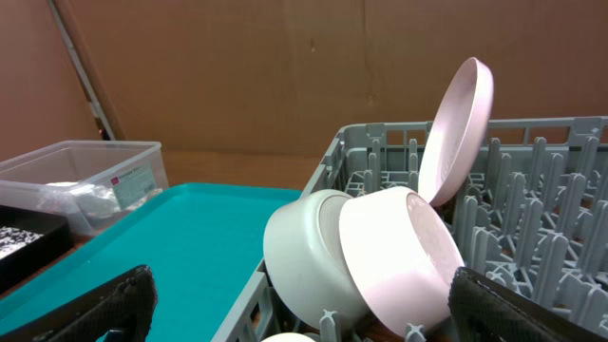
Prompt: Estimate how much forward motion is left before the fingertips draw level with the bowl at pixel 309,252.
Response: 10.2 centimetres

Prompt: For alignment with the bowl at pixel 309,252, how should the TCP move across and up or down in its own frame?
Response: right by 0.5 centimetres and down by 7.2 centimetres

